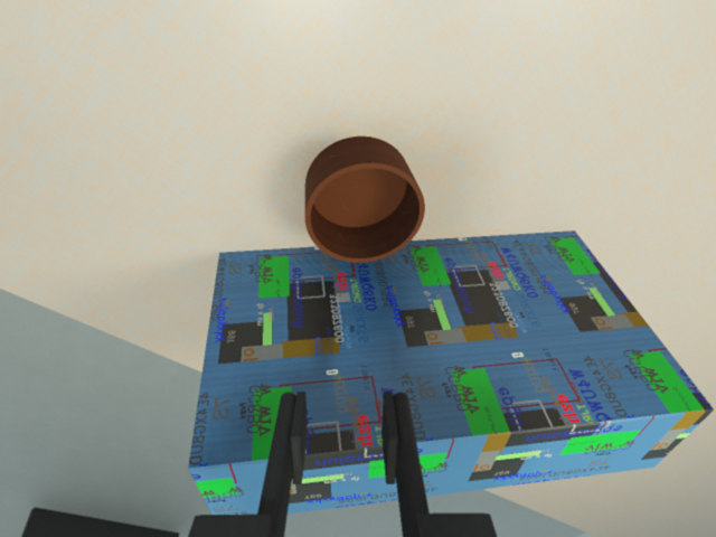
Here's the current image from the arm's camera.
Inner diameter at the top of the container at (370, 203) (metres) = 0.057
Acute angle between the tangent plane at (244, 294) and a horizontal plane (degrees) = 90
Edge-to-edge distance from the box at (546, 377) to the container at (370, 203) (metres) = 0.011
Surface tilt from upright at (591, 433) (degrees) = 90
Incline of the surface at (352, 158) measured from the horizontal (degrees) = 88
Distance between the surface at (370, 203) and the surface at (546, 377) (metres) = 0.130
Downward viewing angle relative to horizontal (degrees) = 47
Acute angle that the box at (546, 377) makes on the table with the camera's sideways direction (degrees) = 2
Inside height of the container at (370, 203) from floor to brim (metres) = 0.027
